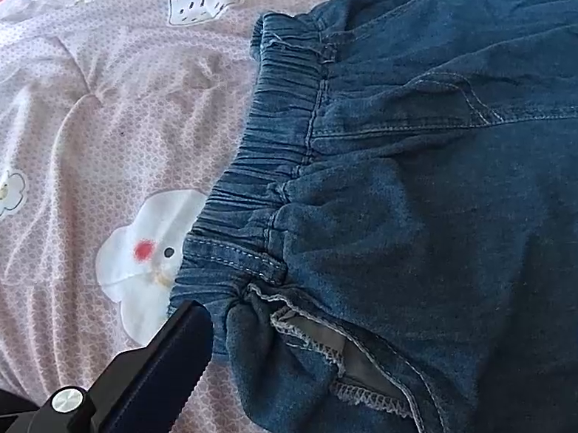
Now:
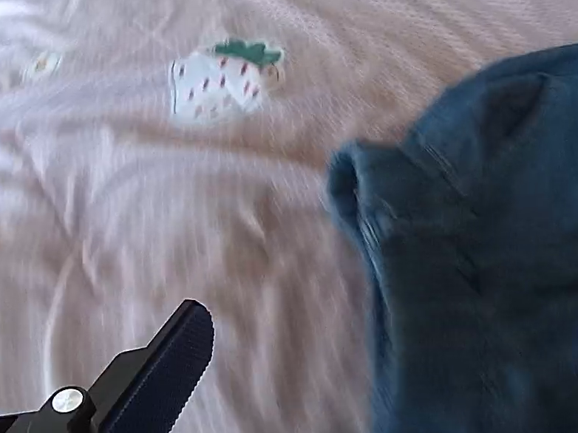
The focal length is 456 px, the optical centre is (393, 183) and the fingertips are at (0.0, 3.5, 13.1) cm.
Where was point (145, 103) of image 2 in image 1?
[151, 16]
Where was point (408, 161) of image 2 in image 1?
[296, 20]
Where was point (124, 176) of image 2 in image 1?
[131, 51]
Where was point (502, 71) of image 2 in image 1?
out of view
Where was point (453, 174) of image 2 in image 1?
[323, 27]
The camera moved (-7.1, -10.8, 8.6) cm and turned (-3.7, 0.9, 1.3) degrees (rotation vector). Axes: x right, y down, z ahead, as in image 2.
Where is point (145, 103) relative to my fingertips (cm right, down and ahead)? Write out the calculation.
Same point in image 1: (151, 16)
Lens distortion: too large to triangulate
Depth by eye ≈ 21.6 cm
Right of the camera ≈ -13.3 cm
Down from the camera ≈ -4.3 cm
From the fingertips = (right, down, depth) − fingertips = (-13.3, -4.3, 21.6) − (0.0, 3.5, 13.1) = (-13.3, -7.8, 8.5) cm
Between the fingers? no
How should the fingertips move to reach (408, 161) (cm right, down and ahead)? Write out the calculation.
Same point in image 1: (296, 20)
Lens distortion: too large to triangulate
Depth by eye ≈ 17.3 cm
Right of the camera = (x − centre x) × depth / focal length = (408 − 393) × 17.3 / 456 = 0.6 cm
Down from the camera = (y − centre y) × depth / focal length = (161 − 183) × 17.3 / 456 = -0.8 cm
From the fingertips = (right, down, depth) − fingertips = (0.6, -0.8, 17.3) − (0.0, 3.5, 13.1) = (0.6, -4.3, 4.2) cm
Between the fingers? no
